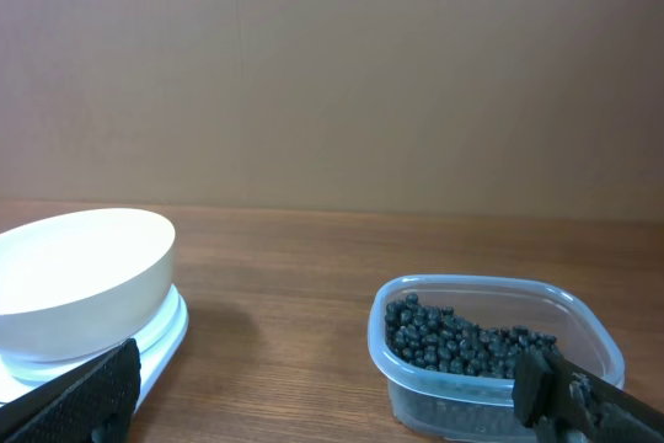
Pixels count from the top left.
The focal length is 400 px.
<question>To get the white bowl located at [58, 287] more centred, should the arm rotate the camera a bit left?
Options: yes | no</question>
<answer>yes</answer>
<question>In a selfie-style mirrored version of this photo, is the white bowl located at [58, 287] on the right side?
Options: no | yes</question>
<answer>yes</answer>
